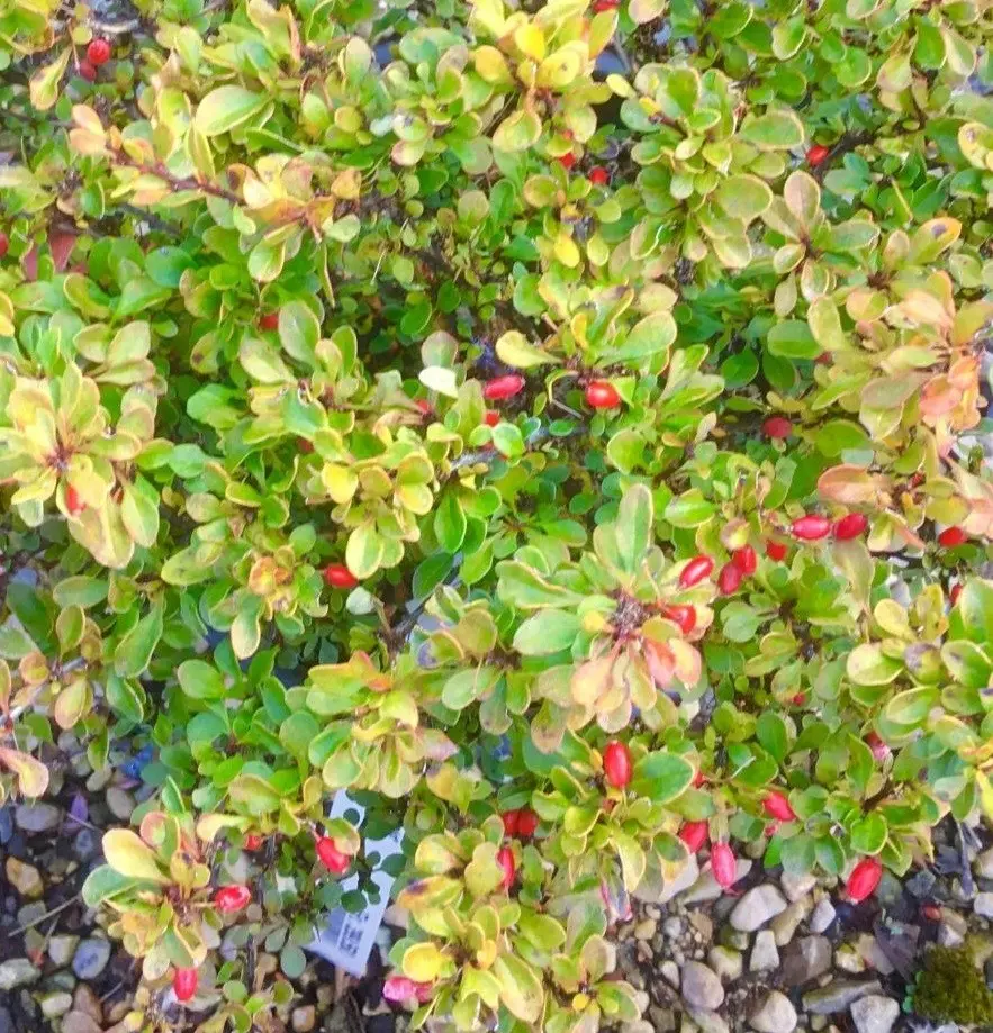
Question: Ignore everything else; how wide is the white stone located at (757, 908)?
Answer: 0.9 centimeters

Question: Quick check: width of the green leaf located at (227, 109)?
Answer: 0.9 centimeters

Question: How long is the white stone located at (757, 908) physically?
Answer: 1.6 centimeters

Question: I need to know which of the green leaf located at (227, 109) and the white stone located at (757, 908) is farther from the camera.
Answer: the white stone

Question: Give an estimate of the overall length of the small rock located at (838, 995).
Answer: 2.1 centimeters

